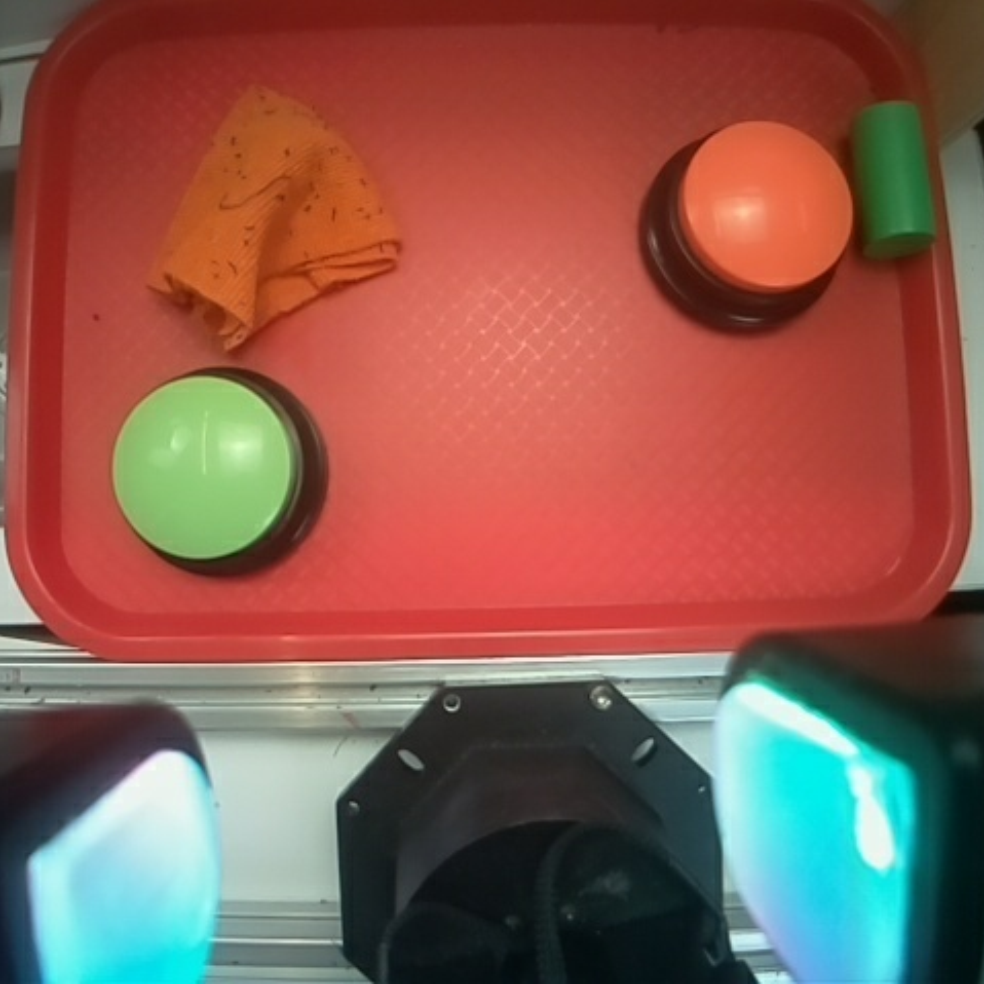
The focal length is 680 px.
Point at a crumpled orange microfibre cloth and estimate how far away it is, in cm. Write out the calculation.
Location: (272, 214)
Endpoints: (204, 318), (348, 144)
Apparent size = sqrt((348 - 204)**2 + (318 - 144)**2) = 226 px
True size ~ 9.9 cm
Distance = focal length * true size / apparent size = 680 * 9.9 / 226 = 29.8 cm
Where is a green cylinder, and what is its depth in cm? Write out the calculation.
Location: (892, 175)
Endpoints: (882, 104), (903, 255)
Apparent size = sqrt((903 - 882)**2 + (255 - 104)**2) = 152 px
True size ~ 6.8 cm
Distance = focal length * true size / apparent size = 680 * 6.8 / 152 = 30.4 cm
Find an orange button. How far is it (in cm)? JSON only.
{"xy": [759, 214], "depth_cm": 26.8}
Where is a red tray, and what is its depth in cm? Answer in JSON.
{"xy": [524, 553], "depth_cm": 29.7}
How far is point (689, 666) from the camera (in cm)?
29.1
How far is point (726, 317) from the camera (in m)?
0.294
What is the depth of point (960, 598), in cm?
30.2
